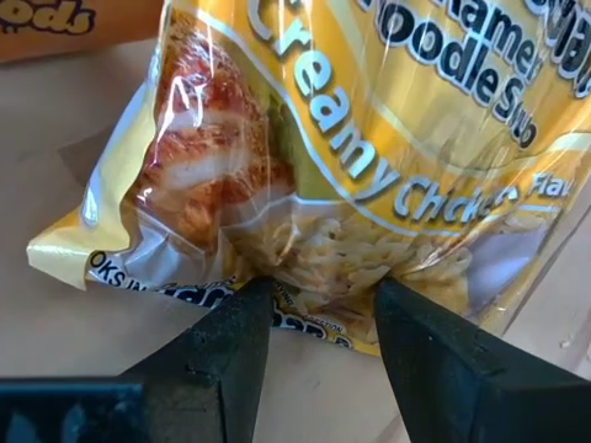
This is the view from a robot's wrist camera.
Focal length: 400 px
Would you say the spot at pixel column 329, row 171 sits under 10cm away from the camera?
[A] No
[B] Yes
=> B
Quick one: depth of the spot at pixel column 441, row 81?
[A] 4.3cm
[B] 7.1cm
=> B
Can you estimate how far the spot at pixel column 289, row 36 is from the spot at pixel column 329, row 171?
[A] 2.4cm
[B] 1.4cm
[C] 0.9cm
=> A
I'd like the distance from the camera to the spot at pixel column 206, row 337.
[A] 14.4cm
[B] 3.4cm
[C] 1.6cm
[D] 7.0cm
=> D
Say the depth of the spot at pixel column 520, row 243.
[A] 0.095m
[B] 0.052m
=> A
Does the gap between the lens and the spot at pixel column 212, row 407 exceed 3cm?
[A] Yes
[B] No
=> A
